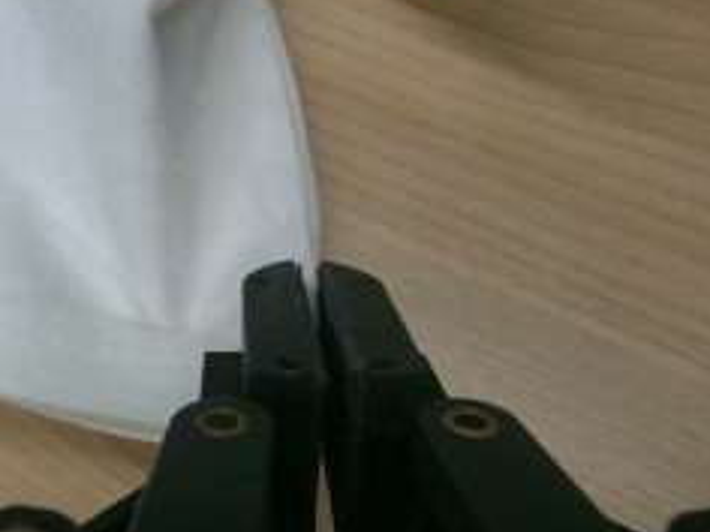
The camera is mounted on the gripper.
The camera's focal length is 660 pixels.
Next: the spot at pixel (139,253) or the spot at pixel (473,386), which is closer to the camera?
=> That's the spot at pixel (139,253).
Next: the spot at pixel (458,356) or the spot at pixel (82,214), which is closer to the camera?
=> That's the spot at pixel (82,214).
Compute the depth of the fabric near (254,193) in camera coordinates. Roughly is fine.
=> I'd say 11 cm.
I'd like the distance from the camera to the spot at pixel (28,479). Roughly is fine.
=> Estimated at 12 cm.
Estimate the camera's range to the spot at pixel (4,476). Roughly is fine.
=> Approximately 12 cm.
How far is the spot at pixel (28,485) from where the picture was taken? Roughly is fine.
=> The depth is 11 cm.
